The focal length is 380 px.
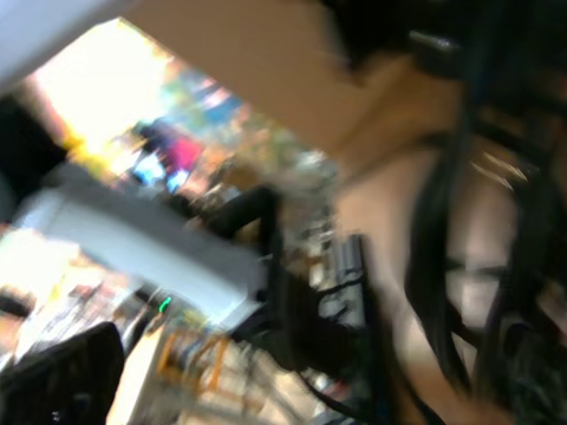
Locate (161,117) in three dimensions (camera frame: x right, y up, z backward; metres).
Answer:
(-0.810, 0.636, -2.620)

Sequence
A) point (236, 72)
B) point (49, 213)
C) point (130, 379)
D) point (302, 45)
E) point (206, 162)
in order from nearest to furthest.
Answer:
point (49, 213)
point (302, 45)
point (236, 72)
point (130, 379)
point (206, 162)

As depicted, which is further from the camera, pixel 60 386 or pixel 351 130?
pixel 351 130

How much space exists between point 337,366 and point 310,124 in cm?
60.5

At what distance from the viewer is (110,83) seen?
251.0cm

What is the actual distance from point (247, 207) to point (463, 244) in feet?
4.766

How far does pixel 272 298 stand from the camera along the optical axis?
36.1cm

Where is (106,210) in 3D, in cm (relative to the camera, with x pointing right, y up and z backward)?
(-13.8, 0.1, -31.2)

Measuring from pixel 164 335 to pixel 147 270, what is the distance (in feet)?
4.912

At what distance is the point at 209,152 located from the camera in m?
2.703

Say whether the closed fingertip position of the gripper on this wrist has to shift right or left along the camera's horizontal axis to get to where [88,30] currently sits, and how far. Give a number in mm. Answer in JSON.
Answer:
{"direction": "left", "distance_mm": 122}

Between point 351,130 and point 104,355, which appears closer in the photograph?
point 104,355

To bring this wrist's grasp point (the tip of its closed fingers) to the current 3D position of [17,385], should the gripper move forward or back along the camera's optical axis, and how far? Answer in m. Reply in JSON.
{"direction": "back", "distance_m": 0.027}

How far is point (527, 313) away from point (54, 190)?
37.6 cm

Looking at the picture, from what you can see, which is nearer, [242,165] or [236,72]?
[236,72]

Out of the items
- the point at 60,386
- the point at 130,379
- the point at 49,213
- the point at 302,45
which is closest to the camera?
the point at 60,386

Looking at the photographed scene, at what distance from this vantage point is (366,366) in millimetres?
396

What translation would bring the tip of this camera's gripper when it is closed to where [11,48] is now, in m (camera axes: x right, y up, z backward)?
(-0.167, 0.131, -0.141)

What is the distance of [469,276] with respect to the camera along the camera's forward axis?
0.362 m

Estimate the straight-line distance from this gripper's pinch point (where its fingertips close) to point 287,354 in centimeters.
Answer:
29.0

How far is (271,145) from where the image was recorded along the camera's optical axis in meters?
2.745

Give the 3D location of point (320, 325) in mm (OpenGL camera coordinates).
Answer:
(40, -118, -399)

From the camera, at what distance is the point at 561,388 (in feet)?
0.229

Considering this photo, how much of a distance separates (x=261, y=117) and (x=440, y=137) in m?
0.462

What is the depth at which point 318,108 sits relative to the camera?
85.4 centimetres

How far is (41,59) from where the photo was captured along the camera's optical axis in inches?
9.47

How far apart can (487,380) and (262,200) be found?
5.041 ft
